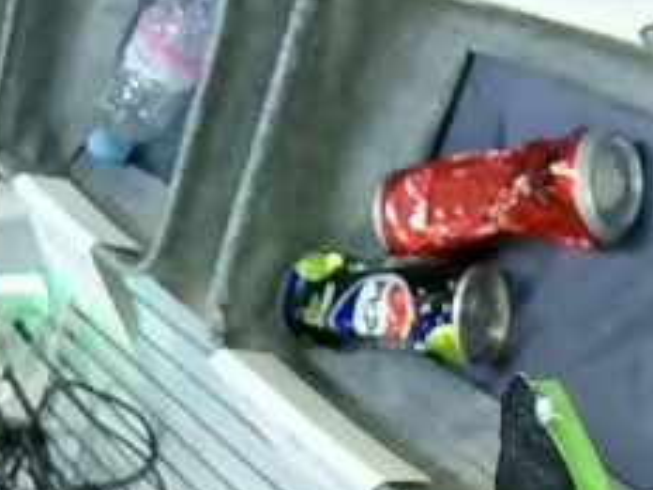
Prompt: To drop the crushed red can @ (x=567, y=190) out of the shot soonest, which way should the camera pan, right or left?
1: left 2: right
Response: 1

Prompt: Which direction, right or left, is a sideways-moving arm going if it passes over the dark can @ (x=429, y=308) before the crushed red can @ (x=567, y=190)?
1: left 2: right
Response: 2

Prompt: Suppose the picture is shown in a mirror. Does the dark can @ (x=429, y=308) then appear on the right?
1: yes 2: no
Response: 2

